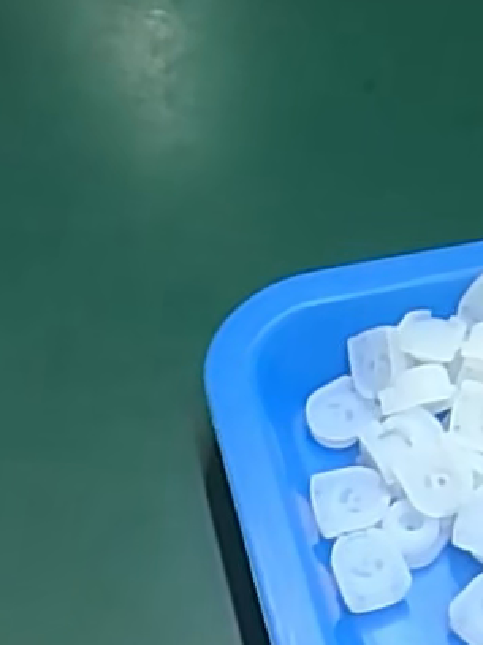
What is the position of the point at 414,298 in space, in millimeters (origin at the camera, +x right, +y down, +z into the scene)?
(47, -6, 275)

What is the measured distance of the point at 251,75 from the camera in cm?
53.9

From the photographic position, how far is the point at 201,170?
0.586 metres

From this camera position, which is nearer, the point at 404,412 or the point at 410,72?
the point at 404,412

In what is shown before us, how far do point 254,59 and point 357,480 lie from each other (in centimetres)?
32.6

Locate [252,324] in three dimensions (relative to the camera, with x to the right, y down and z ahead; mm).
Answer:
(3, 1, 267)

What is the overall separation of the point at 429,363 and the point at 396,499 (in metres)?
0.036

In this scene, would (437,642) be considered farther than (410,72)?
No

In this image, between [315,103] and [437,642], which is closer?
[437,642]

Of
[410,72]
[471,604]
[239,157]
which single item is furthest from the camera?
[239,157]

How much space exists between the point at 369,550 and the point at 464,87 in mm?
352

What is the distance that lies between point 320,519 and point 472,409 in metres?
0.047

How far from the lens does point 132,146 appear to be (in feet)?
1.894

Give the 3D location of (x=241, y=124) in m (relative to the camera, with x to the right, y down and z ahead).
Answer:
(0.001, -0.105, 0.563)

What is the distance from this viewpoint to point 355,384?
27.2 centimetres

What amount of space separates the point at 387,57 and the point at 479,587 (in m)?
0.352

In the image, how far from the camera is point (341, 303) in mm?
274

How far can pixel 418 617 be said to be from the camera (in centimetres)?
23.1

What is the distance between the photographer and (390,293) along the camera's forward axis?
0.902 ft

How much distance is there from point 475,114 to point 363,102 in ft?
0.199

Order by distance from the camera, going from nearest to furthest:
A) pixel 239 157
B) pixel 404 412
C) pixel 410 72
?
1. pixel 404 412
2. pixel 410 72
3. pixel 239 157

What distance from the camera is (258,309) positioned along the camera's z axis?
269 mm

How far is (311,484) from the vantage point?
0.251 meters
